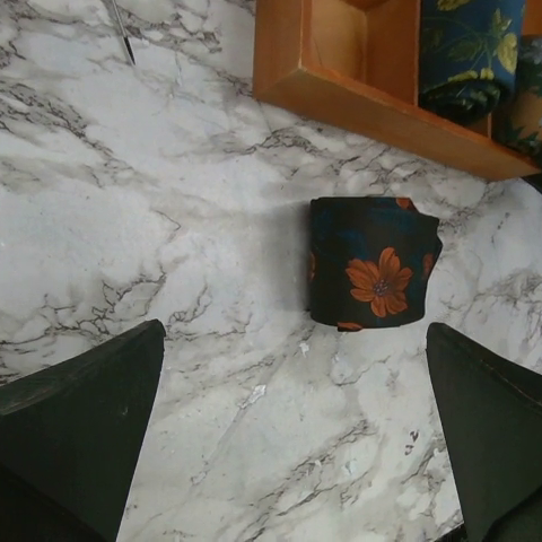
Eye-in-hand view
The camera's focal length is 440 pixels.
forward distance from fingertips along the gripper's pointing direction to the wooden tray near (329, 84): 14.7 cm
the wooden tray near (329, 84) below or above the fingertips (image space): Above
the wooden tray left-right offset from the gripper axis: Right by 1.5 cm
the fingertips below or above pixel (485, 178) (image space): Below
